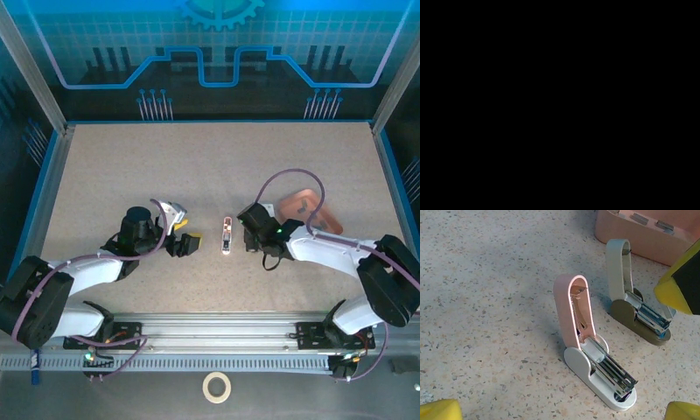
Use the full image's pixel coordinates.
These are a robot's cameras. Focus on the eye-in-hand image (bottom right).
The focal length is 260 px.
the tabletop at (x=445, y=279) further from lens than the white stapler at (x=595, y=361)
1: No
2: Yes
2
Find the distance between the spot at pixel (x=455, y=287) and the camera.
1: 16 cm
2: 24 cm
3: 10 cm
2
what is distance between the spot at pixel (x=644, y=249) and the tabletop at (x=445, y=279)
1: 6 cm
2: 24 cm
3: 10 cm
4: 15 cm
2
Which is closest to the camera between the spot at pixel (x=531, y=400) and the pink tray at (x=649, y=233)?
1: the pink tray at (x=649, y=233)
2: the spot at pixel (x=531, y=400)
2
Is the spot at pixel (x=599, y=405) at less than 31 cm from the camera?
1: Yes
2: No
1
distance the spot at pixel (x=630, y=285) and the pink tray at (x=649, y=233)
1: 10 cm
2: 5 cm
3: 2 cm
1
